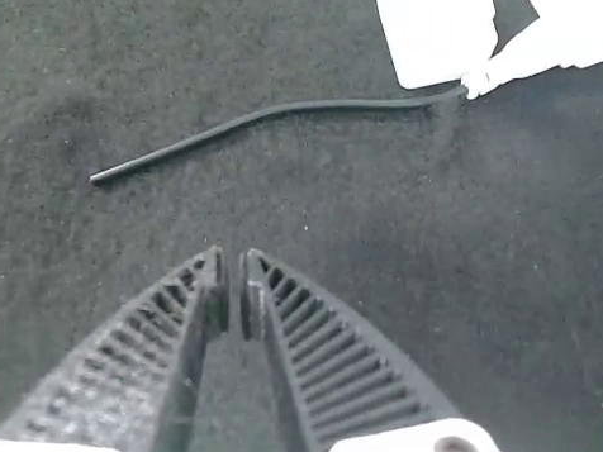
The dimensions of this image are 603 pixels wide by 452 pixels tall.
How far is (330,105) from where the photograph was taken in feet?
0.627

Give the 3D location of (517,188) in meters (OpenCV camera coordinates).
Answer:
(0.067, -0.012, 0.181)

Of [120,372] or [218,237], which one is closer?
[120,372]

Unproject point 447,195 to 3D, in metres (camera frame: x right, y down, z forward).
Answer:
(0.046, -0.010, 0.181)

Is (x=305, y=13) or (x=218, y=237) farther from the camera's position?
(x=305, y=13)

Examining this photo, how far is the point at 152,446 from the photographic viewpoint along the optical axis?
0.081 metres

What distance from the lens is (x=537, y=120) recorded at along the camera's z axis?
0.188 meters

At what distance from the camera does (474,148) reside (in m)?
0.186

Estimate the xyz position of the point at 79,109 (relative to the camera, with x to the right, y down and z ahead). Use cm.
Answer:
(-7.7, -4.0, 19.6)

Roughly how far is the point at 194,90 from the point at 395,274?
3.64 inches

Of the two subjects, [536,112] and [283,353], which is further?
[536,112]

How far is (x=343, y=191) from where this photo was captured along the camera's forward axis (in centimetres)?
18.2

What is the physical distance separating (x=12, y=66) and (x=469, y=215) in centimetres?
16.7

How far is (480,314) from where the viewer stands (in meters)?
0.169

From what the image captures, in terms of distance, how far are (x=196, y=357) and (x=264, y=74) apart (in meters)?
0.118

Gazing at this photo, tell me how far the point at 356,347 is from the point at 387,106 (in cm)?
11.0

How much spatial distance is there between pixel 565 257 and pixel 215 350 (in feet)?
0.348

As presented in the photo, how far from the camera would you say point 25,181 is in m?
0.188

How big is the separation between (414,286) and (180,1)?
133 millimetres

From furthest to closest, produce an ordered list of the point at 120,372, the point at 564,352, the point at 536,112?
the point at 536,112
the point at 564,352
the point at 120,372

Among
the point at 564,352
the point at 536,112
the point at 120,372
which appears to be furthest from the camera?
the point at 536,112

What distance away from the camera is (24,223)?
183 mm

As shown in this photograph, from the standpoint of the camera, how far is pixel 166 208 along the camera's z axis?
183 millimetres
